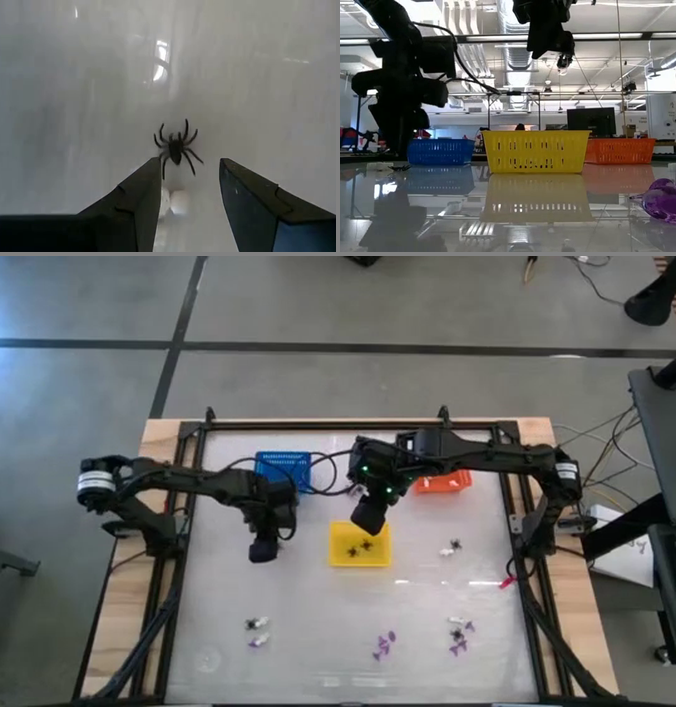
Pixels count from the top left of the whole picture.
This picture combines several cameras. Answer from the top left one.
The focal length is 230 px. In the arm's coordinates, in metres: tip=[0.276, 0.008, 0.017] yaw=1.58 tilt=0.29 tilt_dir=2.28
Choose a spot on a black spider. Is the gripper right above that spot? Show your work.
Black spider: pixel (176, 147)
Spot straight below the gripper: (178, 154)
Offset right in the image ≈ -0.001 m
Offset up in the image ≈ 0.005 m
Image right, in the arm's axes = (cos(yaw), sin(yaw)) = (cos(1.58), sin(1.58)) = (-0.009, 1.000)
Image up, in the arm's axes = (-sin(yaw), cos(yaw)) = (-1.000, -0.009)
Move = offset right × image right + offset up × image up = -0.001 × (-0.009, 1.000) + 0.005 × (-1.000, -0.009) = (-0.005, -0.001) m
New position = tip + move = (0.276, 0.008) + (-0.005, -0.001) = (0.271, 0.007) m
Distance to move = √((-0.005)² + (-0.001)²) = 0.005 m
Lined up (within 0.02 m)? 0.005 < 0.02, so yes
